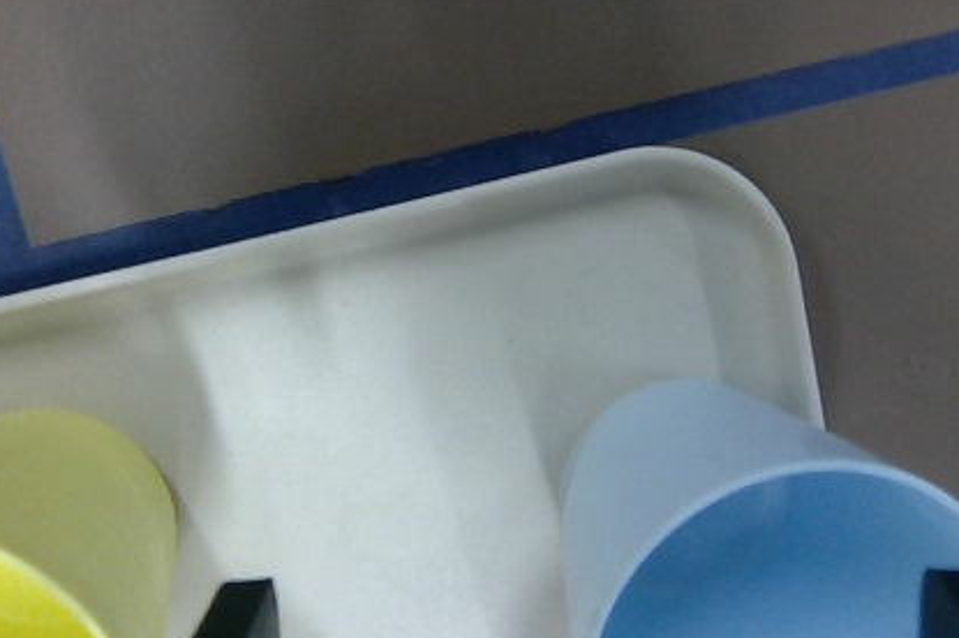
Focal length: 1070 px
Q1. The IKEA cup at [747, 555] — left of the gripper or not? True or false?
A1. false

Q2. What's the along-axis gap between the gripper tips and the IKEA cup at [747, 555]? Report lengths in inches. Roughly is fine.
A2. Roughly 3 in ahead of the tips.

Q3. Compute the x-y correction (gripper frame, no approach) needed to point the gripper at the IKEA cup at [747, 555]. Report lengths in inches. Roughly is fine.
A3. Move 2 in to the right and 1 in down.

